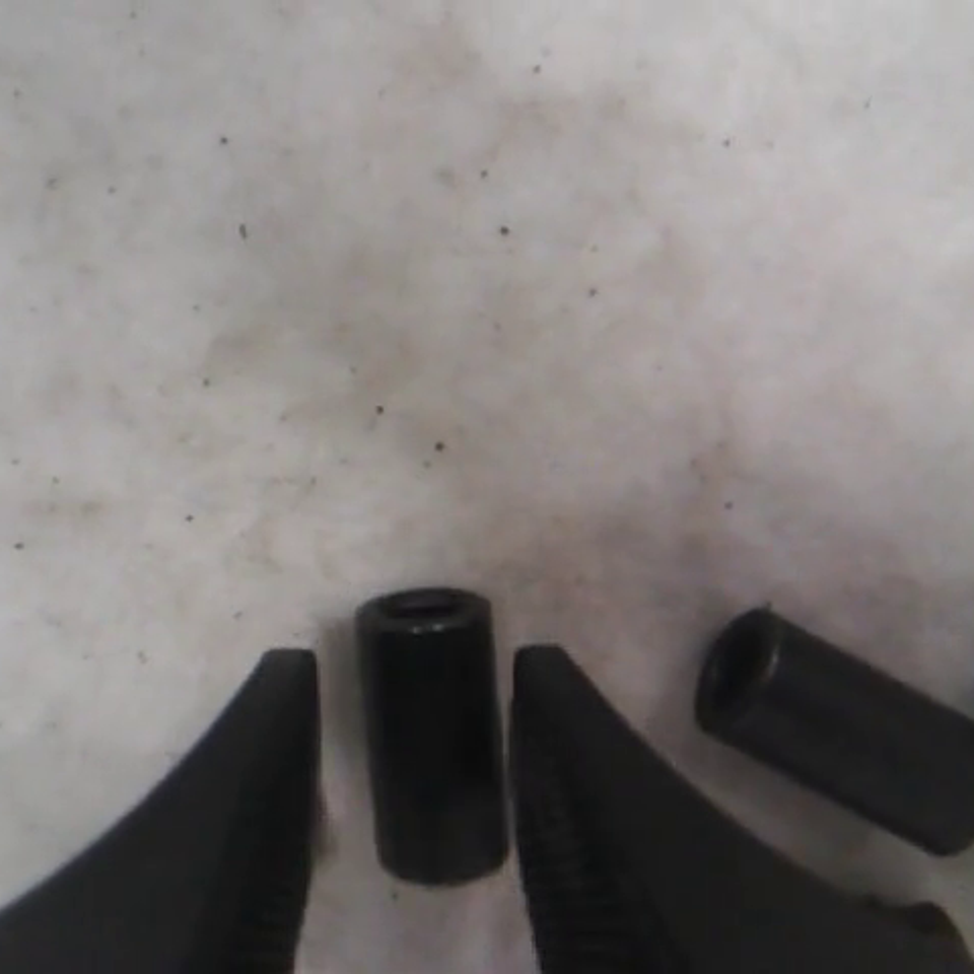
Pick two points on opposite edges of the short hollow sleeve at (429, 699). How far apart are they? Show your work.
Real size ~ 3.6 cm
Edge pixels: (419, 588), (446, 885)
Apparent size = sqrt((446 - 419)**2 + (885 - 588)**2) = 298 px
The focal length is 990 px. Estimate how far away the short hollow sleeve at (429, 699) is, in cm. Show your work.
Depth = focal length * real size / apparent size = 990 * 3.6 / 298 = 12.0 cm
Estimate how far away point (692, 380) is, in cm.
13.1
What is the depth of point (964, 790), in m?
0.121
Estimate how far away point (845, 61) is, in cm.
12.5
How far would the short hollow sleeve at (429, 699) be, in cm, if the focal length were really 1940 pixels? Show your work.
Depth = focal length * real size / apparent size = 1940 * 3.6 / 298 = 23.4 cm
